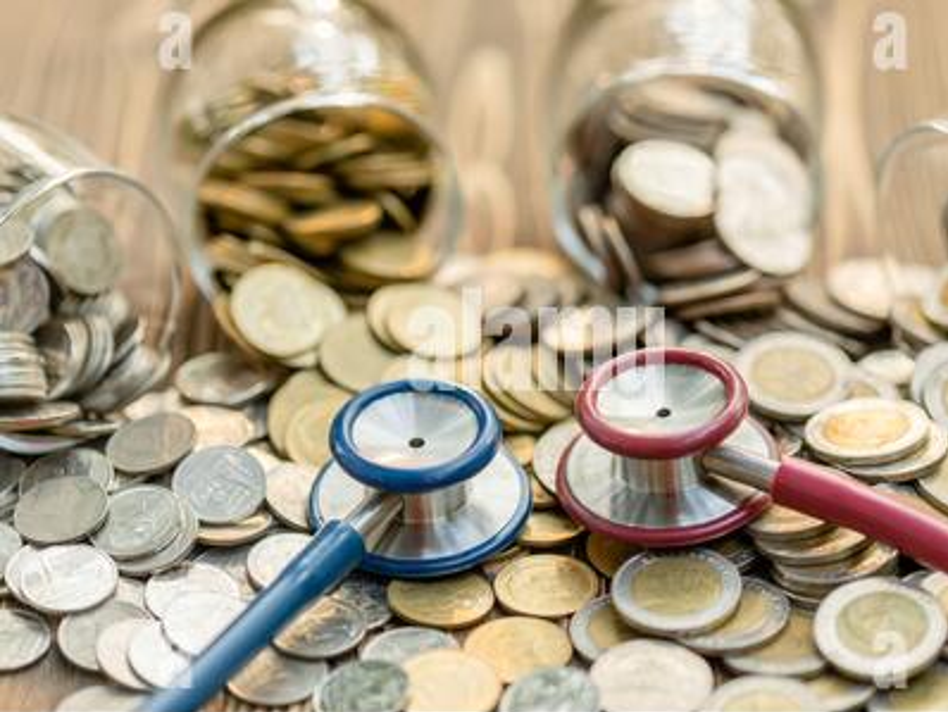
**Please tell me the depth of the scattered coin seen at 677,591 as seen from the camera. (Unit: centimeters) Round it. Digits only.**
56

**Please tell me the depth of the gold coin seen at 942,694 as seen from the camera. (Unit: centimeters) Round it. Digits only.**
53

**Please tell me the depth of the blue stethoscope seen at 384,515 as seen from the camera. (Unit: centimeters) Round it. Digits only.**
56

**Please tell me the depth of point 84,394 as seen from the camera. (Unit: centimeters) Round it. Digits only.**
60

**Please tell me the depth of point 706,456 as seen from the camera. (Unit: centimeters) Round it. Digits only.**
56

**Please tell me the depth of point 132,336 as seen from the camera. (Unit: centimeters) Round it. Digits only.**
62

